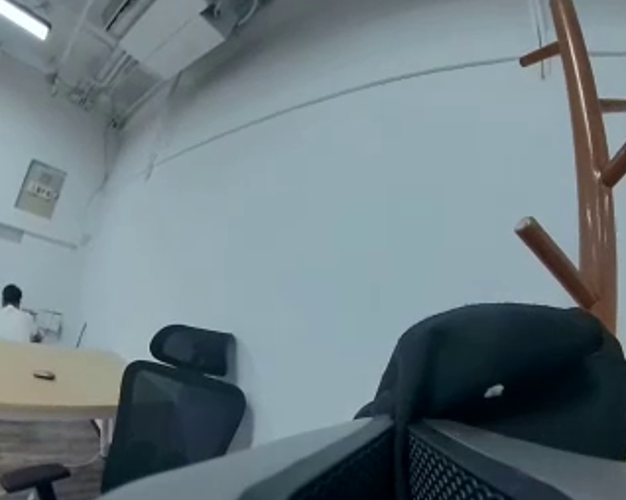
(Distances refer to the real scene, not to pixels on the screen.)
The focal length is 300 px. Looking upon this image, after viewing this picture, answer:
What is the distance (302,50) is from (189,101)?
1.339 meters

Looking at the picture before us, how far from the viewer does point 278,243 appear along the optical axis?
1.126 metres

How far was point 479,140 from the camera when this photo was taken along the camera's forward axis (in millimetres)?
738

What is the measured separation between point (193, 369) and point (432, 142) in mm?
1126

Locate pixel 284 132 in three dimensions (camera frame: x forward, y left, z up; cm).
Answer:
(135.3, 14.3, 52.8)

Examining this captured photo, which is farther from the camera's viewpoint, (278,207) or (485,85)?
(278,207)

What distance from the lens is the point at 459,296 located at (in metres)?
0.650

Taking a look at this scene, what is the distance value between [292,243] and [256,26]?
2189mm

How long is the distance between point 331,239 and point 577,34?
2.680ft

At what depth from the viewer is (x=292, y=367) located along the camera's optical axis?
91.6 centimetres

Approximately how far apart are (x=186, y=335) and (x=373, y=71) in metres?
1.271

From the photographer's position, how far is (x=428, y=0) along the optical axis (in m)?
1.111

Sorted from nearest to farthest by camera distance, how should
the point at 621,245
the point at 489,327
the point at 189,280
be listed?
1. the point at 489,327
2. the point at 621,245
3. the point at 189,280

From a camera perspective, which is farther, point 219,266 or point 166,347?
point 219,266

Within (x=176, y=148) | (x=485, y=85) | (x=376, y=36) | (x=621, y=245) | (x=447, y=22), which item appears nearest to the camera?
(x=621, y=245)

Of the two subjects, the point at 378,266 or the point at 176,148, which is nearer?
the point at 378,266

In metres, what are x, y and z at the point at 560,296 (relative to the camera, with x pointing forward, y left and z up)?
(0.495, -0.532, -0.096)

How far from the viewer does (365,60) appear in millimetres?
1196

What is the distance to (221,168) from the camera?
1.625m

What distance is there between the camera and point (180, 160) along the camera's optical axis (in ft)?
6.829

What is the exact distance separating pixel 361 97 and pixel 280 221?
575 mm

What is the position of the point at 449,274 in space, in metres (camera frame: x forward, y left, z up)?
(0.682, -0.337, -0.059)

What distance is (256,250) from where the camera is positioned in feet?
3.919
